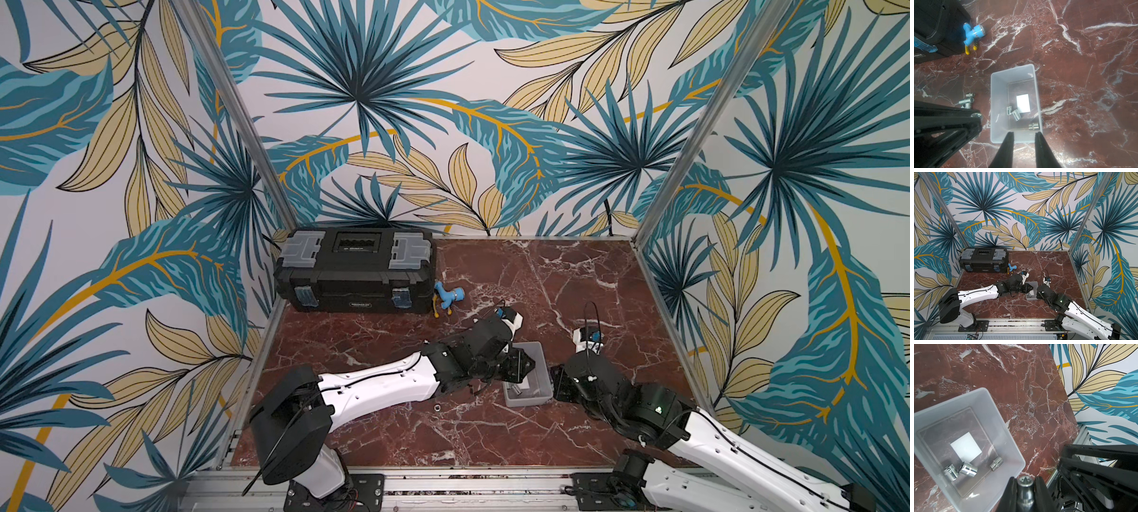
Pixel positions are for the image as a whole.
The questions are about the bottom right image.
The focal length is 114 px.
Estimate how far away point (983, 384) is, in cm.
25.6
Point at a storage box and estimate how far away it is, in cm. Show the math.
Pixel: (940, 406)
Edges: (939, 403), (993, 506)
Apparent size = √((993 − 939)² + (506 − 403)²) = 116 px
True size ≈ 14.6 cm
Depth = focal length × true size / apparent size = 114 × 14.6 / 116 = 14.3 cm
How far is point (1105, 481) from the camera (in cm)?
9.8
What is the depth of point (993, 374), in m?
0.28
